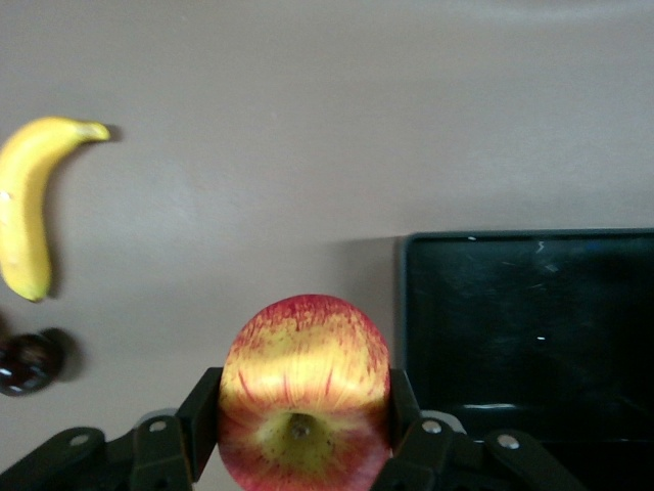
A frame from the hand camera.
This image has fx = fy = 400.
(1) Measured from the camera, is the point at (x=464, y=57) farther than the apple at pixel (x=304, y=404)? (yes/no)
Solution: yes
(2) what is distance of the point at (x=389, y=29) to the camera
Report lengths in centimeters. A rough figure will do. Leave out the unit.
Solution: 38
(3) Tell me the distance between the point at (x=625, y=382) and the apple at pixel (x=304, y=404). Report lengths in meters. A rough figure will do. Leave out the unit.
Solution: 0.43
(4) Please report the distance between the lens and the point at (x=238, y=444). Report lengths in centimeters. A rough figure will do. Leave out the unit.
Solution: 14
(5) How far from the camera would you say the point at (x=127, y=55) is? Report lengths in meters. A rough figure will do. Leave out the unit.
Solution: 0.39
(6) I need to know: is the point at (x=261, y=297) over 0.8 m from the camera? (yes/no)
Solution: no
